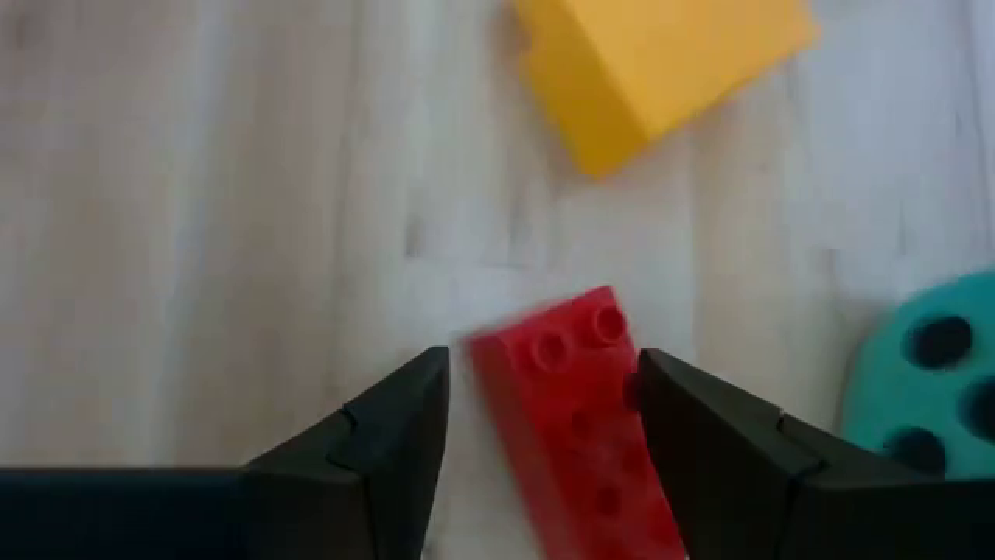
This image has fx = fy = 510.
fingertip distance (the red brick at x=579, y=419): 13 millimetres
